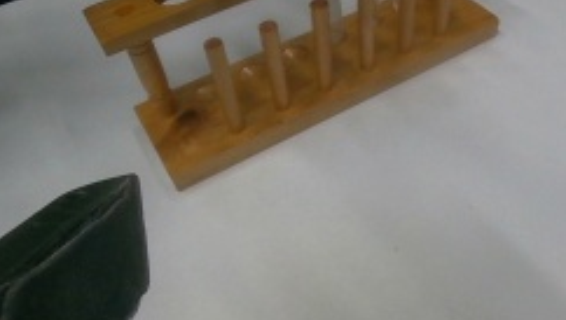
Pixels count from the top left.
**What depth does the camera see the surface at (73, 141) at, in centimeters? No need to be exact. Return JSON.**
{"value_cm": 33}

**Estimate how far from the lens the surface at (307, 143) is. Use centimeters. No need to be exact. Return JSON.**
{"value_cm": 30}

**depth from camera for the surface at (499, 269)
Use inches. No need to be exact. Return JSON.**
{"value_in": 9}

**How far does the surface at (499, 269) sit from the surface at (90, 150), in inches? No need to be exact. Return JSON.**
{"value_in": 10}

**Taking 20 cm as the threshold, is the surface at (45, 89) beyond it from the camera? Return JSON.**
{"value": true}

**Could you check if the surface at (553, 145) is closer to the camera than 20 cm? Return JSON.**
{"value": false}

